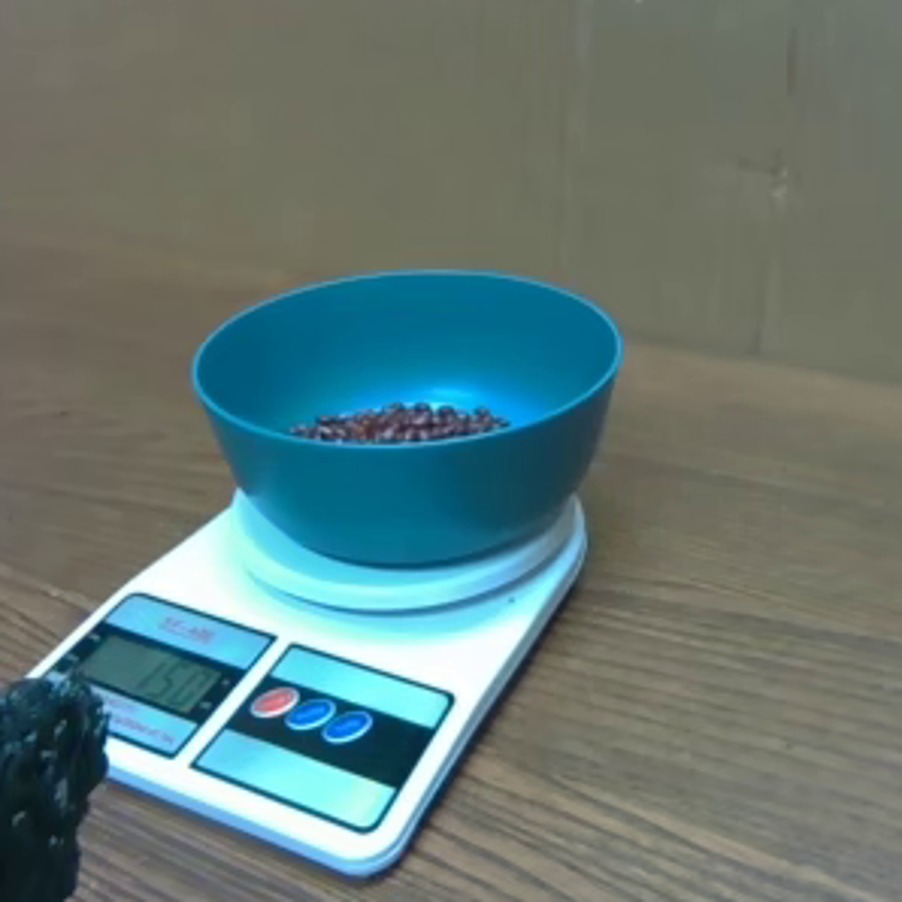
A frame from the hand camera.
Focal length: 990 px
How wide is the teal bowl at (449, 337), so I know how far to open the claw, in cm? ~13.8 centimeters
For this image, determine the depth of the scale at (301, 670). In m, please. ~0.343 meters
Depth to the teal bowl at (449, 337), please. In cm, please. ~47.3 centimeters
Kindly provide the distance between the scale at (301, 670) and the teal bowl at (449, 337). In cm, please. ~18.1 centimeters
